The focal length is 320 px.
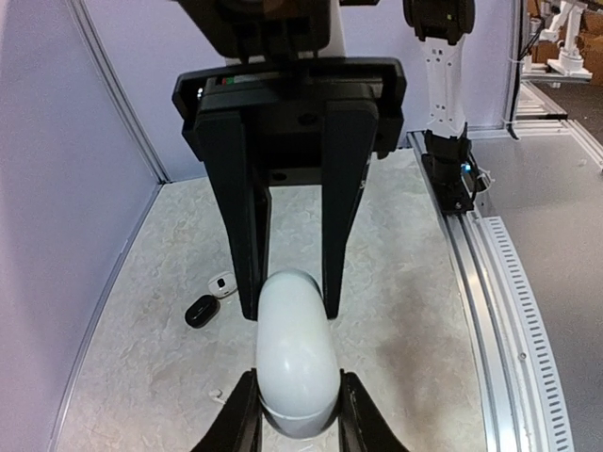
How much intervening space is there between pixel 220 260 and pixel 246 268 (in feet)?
1.737

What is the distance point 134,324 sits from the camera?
1.806 feet

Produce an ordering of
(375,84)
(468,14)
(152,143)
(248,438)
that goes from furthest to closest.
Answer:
(152,143), (468,14), (375,84), (248,438)

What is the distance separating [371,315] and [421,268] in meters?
0.120

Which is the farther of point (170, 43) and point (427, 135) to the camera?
point (170, 43)

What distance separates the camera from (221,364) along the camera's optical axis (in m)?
0.464

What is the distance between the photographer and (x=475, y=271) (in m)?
0.475

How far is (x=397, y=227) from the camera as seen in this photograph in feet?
1.913

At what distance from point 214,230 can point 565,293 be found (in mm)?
703

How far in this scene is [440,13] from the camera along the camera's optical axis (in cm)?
33.8

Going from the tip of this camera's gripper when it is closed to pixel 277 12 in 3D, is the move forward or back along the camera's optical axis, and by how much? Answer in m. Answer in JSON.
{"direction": "back", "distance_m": 0.020}

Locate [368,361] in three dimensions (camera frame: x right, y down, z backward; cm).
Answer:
(10.0, 19.9, -42.0)

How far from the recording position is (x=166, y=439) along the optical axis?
38.3 centimetres

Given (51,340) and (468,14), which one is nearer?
(468,14)

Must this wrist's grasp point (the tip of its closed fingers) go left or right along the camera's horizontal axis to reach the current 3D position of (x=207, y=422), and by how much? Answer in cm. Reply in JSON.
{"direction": "left", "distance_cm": 13.4}

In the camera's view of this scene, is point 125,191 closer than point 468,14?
No

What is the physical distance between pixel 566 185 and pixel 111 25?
114.9 cm

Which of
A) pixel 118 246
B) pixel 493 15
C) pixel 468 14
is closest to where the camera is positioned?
pixel 468 14

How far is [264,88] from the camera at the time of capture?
0.117 m

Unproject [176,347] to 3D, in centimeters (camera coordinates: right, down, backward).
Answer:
(-21.1, 21.7, -50.0)

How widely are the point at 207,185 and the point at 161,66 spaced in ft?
1.116

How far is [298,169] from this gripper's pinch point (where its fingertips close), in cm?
10.2

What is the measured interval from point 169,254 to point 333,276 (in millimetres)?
633

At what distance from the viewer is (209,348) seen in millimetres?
487

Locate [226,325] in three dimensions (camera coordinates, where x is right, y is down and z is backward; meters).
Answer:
(-0.122, 0.175, -0.514)

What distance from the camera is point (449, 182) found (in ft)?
1.955

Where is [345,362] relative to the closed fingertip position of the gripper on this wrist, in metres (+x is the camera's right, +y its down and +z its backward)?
(0.067, 0.150, -0.336)
